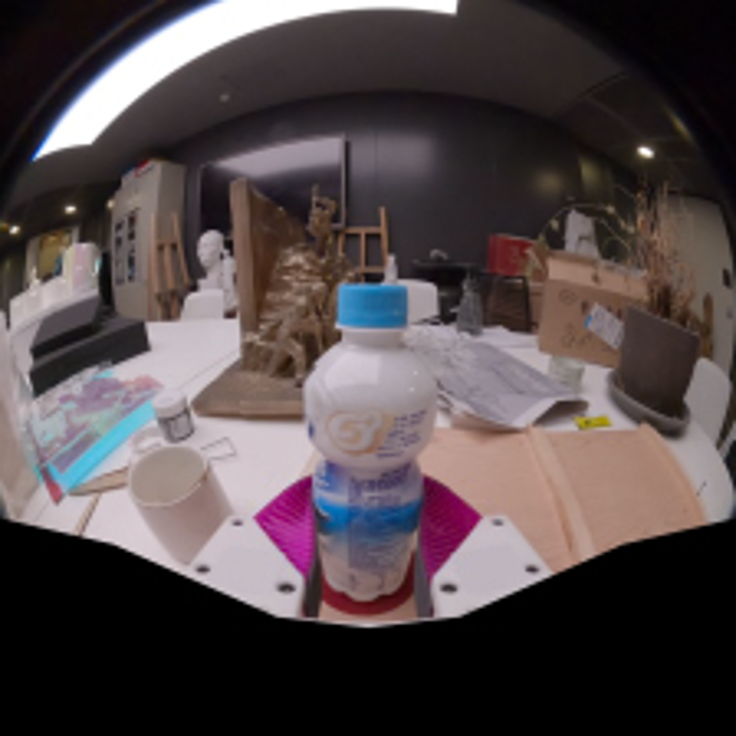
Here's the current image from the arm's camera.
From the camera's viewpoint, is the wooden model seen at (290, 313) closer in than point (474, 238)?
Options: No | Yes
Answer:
Yes
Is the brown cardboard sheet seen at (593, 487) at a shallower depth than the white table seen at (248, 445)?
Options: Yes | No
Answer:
Yes
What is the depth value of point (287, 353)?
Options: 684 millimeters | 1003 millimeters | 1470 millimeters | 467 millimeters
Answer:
467 millimeters
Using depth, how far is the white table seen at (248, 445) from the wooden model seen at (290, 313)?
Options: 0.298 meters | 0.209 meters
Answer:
0.209 meters
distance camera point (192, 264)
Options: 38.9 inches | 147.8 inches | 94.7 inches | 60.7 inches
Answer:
94.7 inches
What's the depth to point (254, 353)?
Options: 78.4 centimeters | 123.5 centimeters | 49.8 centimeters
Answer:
49.8 centimeters
